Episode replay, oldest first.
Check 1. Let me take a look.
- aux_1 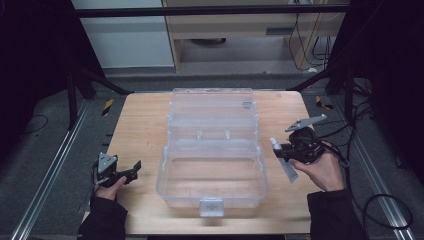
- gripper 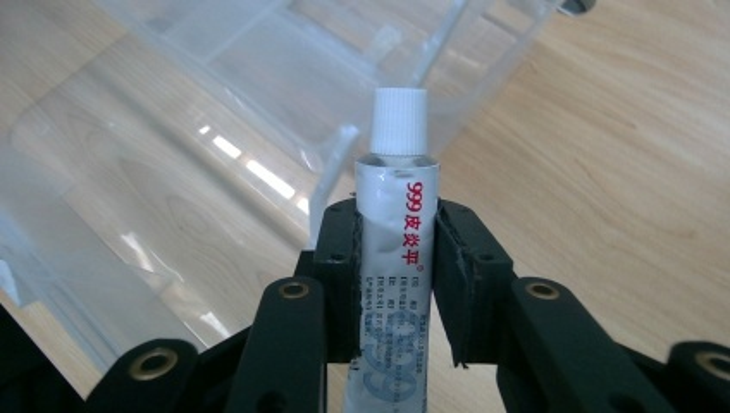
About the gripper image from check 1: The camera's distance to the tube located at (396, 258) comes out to nine centimetres.
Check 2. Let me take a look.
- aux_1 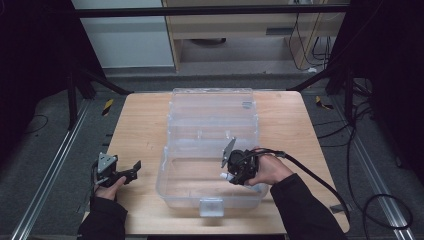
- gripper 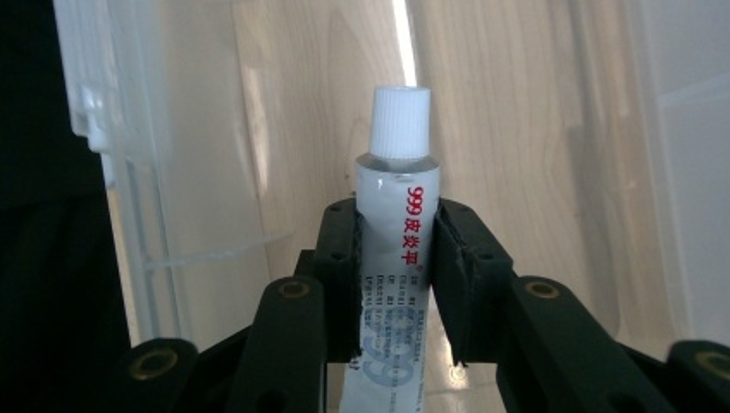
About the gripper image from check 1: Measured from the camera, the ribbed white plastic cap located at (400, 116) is nine centimetres away.
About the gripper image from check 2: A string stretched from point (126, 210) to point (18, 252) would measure five centimetres.
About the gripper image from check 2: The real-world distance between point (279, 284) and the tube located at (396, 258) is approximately three centimetres.
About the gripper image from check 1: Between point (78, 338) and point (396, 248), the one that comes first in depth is point (396, 248).
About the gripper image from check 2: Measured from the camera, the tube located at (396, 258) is nine centimetres away.
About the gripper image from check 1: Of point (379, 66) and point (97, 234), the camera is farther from point (379, 66).
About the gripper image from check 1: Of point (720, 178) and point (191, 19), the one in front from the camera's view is point (720, 178).
